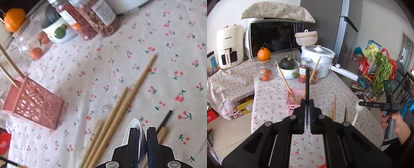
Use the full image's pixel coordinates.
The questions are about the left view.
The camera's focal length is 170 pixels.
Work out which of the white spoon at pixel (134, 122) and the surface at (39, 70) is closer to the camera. the white spoon at pixel (134, 122)
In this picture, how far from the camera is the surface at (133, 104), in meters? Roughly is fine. approx. 0.24 m
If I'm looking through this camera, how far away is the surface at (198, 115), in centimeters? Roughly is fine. approx. 17 cm
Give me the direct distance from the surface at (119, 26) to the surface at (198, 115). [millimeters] approx. 266 mm
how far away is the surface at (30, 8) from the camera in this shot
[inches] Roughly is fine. approx. 22 in
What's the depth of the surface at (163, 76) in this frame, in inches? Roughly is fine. approx. 9 in
